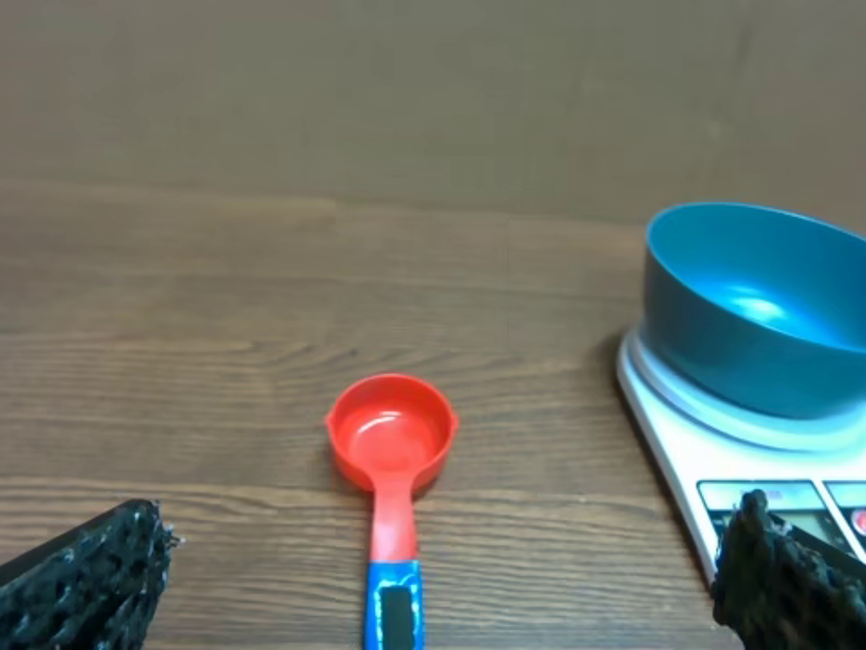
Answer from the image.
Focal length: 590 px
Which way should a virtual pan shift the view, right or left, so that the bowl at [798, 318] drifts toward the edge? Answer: left
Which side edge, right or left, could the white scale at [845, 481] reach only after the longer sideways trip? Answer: left
